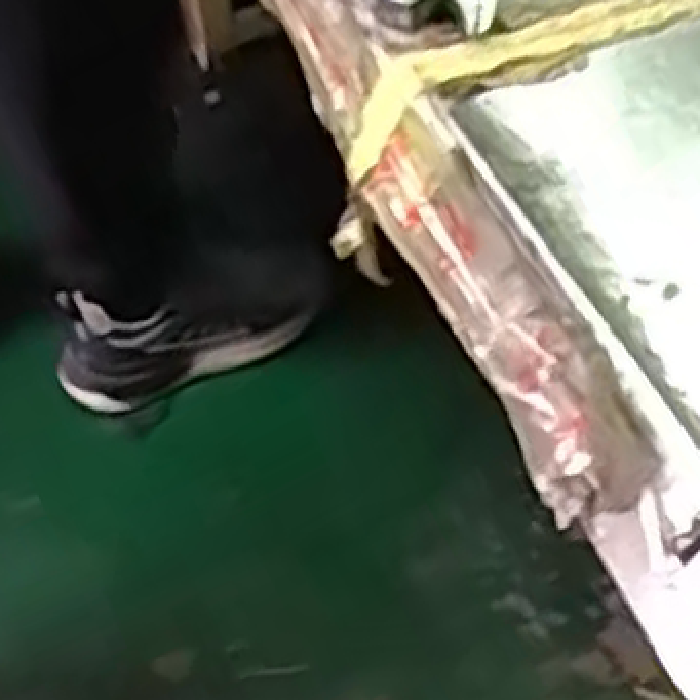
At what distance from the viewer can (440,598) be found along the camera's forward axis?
1.150m

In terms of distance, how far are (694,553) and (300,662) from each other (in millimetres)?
739

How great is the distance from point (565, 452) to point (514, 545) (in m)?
0.723

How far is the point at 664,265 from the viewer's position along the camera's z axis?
19.72 inches

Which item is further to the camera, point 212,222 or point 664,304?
point 212,222

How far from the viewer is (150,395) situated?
132.0 centimetres

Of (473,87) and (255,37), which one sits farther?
(255,37)

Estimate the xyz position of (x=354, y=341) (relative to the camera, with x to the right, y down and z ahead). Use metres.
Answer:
(0.004, -0.007, 1.350)

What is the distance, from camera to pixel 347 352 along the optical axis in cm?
135.1

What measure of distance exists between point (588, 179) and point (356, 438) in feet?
2.821

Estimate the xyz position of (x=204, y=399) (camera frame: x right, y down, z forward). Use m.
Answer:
(-0.138, 0.047, 1.338)

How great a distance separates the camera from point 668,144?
0.539m

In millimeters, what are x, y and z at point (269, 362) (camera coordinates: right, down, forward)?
(-76, 12, 1341)

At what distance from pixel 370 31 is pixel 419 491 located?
0.835 m

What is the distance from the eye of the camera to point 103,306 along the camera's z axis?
1268 mm

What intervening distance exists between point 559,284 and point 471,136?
0.283 ft

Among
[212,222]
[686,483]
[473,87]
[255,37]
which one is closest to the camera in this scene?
[686,483]

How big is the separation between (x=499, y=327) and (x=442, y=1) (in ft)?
0.509

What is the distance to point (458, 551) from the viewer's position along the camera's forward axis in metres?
1.175

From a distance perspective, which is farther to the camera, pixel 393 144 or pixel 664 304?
pixel 393 144

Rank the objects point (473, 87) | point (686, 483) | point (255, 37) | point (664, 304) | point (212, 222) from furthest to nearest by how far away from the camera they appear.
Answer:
1. point (255, 37)
2. point (212, 222)
3. point (473, 87)
4. point (664, 304)
5. point (686, 483)

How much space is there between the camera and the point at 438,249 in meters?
0.549

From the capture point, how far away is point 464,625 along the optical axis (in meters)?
1.130
